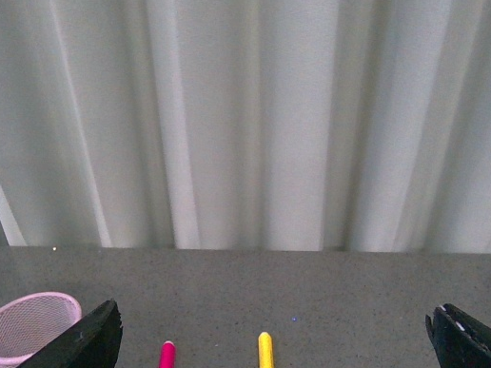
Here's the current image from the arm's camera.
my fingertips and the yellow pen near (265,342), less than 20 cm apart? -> No
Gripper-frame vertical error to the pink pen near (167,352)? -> Down: 28.0 cm
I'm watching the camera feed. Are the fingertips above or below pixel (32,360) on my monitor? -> Above
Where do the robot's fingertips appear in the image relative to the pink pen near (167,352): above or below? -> Above
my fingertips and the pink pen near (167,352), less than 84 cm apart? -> Yes
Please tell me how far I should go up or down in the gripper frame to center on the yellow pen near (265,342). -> Down: 27.3 cm
